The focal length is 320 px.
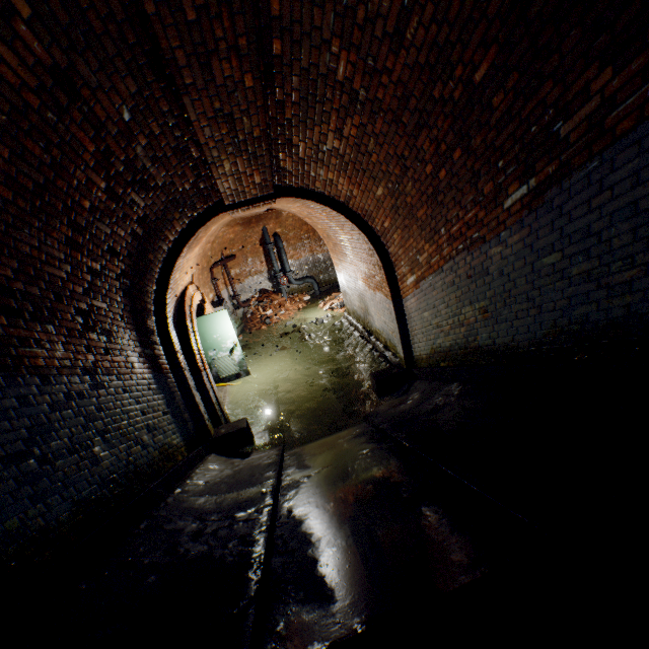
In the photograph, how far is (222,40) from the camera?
9.13 feet

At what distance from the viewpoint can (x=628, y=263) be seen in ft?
7.57

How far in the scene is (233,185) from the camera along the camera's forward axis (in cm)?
477

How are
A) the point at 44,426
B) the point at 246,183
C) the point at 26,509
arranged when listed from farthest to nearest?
the point at 246,183 > the point at 44,426 > the point at 26,509

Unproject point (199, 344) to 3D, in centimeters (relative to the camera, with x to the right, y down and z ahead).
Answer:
(-270, 43, 700)

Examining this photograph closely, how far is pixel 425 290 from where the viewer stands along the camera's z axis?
5375 mm

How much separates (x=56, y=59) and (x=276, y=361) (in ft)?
29.5

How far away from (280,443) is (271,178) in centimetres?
487

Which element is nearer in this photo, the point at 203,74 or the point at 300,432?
the point at 203,74

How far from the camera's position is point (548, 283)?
9.89ft

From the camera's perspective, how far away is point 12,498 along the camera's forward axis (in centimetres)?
225

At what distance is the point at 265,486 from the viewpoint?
13.6 ft

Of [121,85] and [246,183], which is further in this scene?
[246,183]

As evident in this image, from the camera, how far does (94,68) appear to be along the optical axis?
2.62 metres

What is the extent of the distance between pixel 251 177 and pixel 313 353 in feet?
22.0

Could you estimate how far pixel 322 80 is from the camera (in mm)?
3414

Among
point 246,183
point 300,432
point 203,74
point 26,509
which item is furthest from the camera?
point 300,432

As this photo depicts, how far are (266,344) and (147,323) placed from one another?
6.60m

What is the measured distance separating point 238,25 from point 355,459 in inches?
187

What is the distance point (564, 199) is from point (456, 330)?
249 centimetres

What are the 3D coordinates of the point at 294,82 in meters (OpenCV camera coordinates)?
(-0.32, -2.57, 3.45)

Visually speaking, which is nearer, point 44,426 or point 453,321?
point 44,426

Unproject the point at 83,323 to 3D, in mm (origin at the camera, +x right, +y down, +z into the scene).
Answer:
(-2663, -6, 3588)
